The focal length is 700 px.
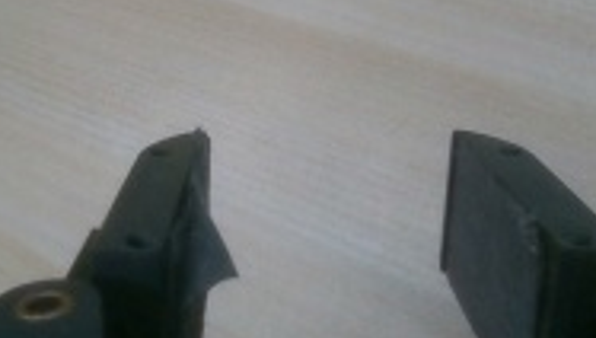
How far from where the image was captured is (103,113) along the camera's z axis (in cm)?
18.3

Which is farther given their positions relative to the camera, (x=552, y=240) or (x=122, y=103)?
(x=122, y=103)

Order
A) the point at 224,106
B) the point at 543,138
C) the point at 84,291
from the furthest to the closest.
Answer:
the point at 224,106
the point at 543,138
the point at 84,291

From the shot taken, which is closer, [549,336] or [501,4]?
[549,336]

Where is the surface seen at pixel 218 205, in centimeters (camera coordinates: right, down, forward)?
(-1.9, 0.8, 16.3)

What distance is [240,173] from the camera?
16.5 centimetres

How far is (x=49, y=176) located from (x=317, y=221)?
0.073m

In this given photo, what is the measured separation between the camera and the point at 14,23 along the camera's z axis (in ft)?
0.674

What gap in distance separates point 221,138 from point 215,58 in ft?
0.080

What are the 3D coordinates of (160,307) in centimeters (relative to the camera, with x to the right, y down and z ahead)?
(-1.4, 1.4, 7.3)

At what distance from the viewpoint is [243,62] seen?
7.04 inches

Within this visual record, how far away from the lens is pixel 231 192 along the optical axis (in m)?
0.164

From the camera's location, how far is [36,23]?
20.3 cm

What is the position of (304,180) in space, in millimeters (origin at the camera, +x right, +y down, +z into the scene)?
(1, 2, 161)

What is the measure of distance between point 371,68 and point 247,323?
0.067m

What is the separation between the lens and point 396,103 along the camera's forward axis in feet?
0.536

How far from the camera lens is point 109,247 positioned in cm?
7.4

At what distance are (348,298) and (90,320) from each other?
0.087 meters

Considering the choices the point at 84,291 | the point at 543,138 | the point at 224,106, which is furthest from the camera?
the point at 224,106

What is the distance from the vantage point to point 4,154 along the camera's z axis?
185 mm

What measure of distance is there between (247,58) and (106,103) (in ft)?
0.131

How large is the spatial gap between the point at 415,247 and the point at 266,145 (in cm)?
4.4

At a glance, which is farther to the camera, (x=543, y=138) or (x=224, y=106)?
(x=224, y=106)
